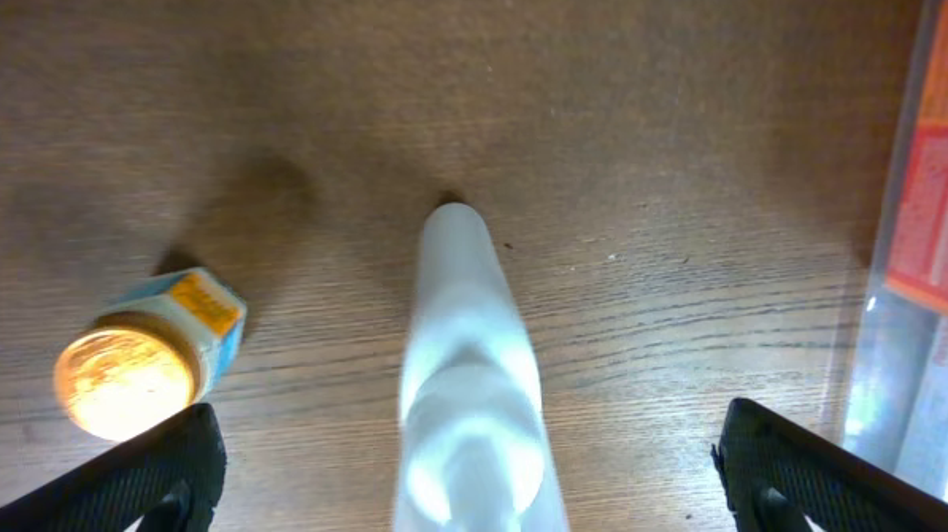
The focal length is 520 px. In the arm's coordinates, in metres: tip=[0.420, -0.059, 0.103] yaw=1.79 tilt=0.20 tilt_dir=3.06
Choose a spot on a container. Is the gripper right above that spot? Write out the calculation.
Container: at (151, 356)
Going straight down, the gripper lands at: (472, 429)
Error right in the image ≈ -0.094 m
Error up in the image ≈ -0.015 m (as if seen from straight overhead; perspective puts the point's pixel above the landing spot)
Image right, in the arm's axes = (cos(yaw), sin(yaw)) = (cos(1.79), sin(1.79)) = (-0.217, 0.976)
Image up, in the arm's axes = (-sin(yaw), cos(yaw)) = (-0.976, -0.217)
Move = error right * image right + error up * image up = -0.094 * (-0.217, 0.976) + (-0.015) * (-0.976, -0.217) = (0.035, -0.088) m
New position = tip + move = (0.420, -0.059) + (0.035, -0.088) = (0.455, -0.147) m
Length of the move = sqrt(0.035^2 + (-0.088)^2) = 0.095 m
Lined up (within 0.02 m)? 0.095 >= 0.02, so no
